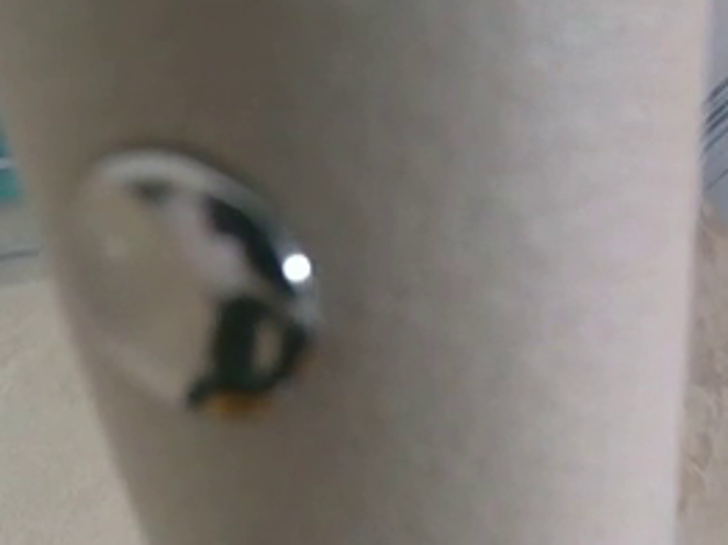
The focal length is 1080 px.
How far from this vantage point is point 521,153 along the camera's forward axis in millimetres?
42

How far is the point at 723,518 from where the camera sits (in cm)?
46.2

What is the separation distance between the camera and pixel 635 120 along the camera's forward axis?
1.74 inches

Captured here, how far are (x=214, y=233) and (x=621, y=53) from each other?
18mm

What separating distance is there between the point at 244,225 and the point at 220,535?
14 mm

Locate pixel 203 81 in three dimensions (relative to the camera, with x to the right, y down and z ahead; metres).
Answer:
(-0.006, -0.007, 0.042)

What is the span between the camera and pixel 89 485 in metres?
0.315

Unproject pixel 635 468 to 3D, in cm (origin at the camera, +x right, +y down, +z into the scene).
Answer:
(1.2, 0.9, 4.8)

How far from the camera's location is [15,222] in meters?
0.350

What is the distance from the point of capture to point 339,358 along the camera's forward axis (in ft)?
0.144

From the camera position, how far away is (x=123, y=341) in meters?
0.047

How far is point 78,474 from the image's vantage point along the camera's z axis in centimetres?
31.5

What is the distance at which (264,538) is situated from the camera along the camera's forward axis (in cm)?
4.7

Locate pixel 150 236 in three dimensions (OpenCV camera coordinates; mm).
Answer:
(-8, -1, 44)

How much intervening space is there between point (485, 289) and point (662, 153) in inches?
0.40
